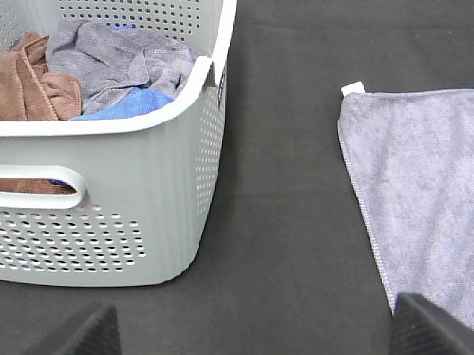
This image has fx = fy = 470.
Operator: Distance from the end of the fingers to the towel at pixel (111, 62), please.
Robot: Around 43.1 centimetres, I'd say.
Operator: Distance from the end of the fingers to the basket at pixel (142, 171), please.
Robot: Around 18.2 centimetres, I'd say.
